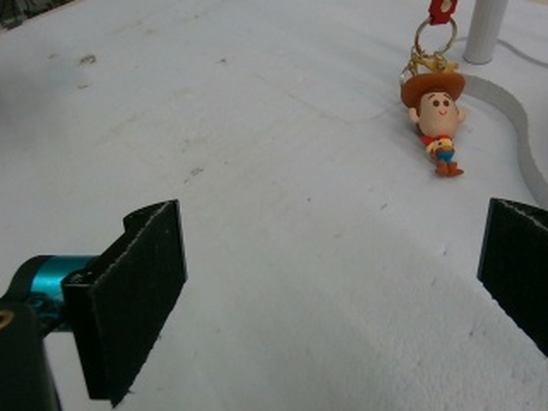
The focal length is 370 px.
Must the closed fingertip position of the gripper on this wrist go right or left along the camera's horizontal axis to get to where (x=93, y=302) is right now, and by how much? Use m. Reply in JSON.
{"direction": "left", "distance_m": 0.045}

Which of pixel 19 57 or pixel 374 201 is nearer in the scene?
pixel 374 201

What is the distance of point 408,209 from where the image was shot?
206mm

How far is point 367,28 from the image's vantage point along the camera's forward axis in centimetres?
34.6

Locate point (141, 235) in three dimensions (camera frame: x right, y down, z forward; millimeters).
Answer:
(-28, 6, 80)

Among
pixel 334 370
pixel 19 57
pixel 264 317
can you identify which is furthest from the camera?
pixel 19 57

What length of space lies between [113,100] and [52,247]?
156mm

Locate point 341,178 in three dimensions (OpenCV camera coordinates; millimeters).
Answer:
(42, -16, 229)

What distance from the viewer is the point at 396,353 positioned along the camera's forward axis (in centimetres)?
15.8

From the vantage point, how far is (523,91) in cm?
23.7

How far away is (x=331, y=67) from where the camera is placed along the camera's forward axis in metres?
0.312

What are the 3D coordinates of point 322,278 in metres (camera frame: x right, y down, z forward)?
(0.025, 0.037, 0.188)

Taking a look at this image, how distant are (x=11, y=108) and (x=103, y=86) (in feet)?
0.291

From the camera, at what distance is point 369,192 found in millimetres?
219

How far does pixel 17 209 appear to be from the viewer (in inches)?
10.38

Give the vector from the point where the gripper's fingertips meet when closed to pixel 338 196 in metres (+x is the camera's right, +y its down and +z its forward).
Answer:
(0.024, -0.012, 0.109)

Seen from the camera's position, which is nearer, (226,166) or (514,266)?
(514,266)

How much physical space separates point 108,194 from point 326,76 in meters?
0.190

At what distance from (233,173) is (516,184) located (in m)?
0.171

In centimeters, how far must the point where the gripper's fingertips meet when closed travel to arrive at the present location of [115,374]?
6.6

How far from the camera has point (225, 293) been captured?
192 mm

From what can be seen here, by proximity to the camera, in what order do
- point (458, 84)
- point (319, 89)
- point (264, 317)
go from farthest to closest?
point (319, 89) > point (458, 84) > point (264, 317)

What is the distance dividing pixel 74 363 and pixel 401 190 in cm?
19.3

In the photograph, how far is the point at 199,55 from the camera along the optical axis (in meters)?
0.364

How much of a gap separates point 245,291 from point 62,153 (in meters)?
0.202

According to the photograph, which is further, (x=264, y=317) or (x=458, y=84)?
(x=458, y=84)

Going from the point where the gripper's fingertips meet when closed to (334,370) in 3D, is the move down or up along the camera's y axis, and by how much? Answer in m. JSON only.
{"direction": "down", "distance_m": 0.065}
